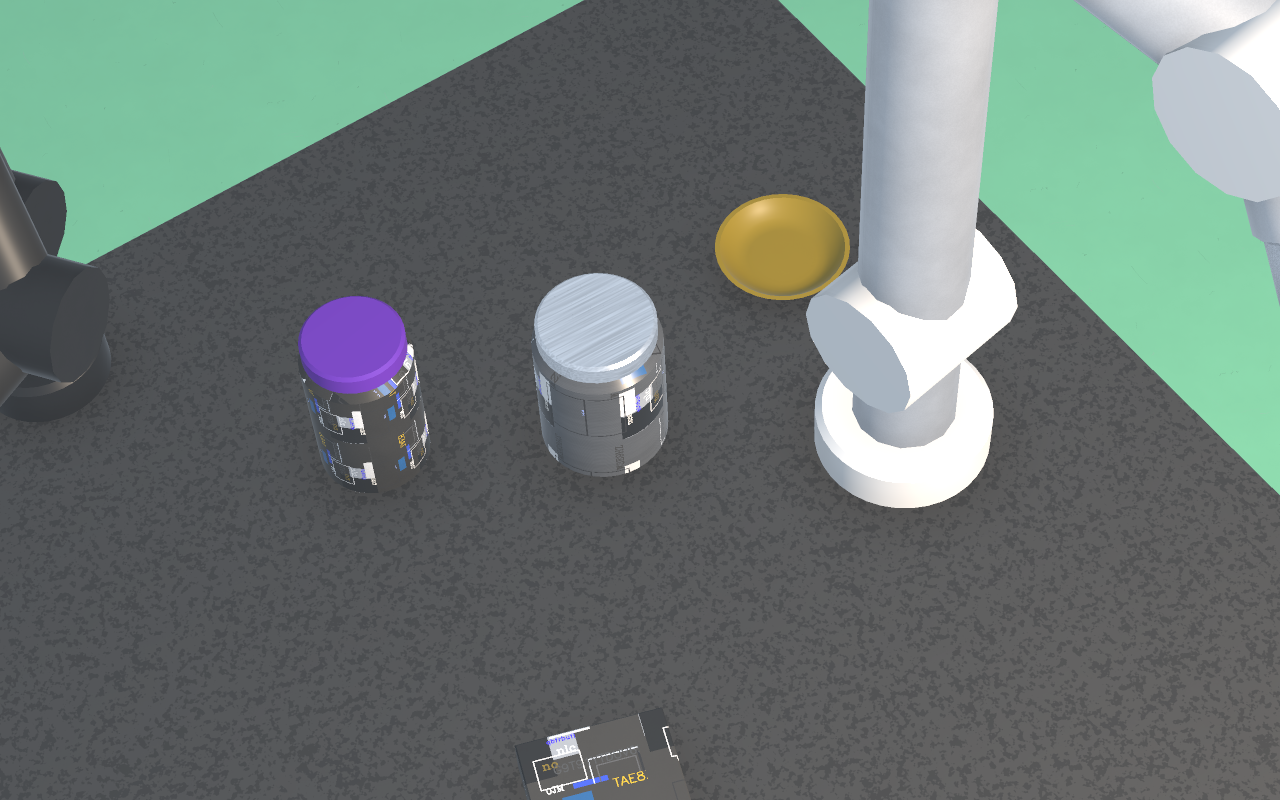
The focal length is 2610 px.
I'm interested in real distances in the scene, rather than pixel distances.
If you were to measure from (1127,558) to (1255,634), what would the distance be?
0.085 metres

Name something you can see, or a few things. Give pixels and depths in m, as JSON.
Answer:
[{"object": "jar", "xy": [363, 394], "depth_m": 1.489}]

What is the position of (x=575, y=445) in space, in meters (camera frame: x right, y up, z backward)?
(-0.038, -0.027, -1.544)

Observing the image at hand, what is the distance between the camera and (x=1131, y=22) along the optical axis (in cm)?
116.0

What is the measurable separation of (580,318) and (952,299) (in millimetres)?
218

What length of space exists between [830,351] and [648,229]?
23.8cm

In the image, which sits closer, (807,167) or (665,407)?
(665,407)

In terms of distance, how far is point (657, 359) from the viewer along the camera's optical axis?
150.8 cm

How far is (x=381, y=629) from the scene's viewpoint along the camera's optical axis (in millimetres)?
1519

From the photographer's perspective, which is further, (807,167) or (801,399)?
(807,167)

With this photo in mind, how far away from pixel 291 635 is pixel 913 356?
397mm

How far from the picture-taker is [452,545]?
1.550 m

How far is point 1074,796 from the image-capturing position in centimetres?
144.1

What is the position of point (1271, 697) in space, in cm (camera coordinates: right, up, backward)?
(35.5, -16.7, -147.1)

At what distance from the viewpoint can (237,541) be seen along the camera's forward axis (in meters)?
1.557

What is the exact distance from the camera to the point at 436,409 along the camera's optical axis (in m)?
1.606

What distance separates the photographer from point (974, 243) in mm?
1452
